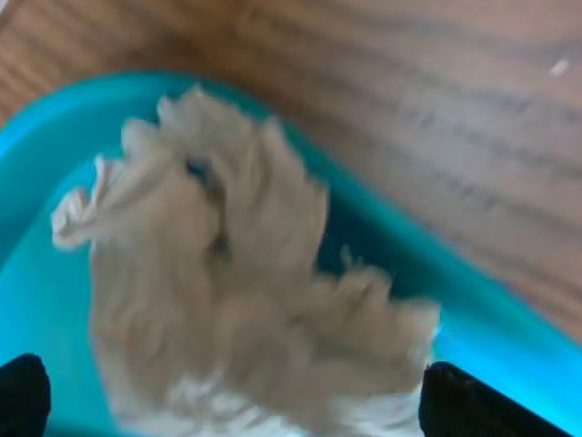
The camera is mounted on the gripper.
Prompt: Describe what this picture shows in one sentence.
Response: A blurry close-up shows a crumpled, pale beige piece of paper or cloth in a turquoise container on a brown wood-grained surface, with dark gripper tips at the lower edges.

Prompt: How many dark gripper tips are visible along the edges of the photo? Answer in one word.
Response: Two

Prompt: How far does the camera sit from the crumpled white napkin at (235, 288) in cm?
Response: 10.2 cm

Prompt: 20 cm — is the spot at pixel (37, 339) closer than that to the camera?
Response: yes

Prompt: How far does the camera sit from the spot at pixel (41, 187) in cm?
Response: 11.0 cm

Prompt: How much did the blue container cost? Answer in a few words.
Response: Can't tell from the photo.

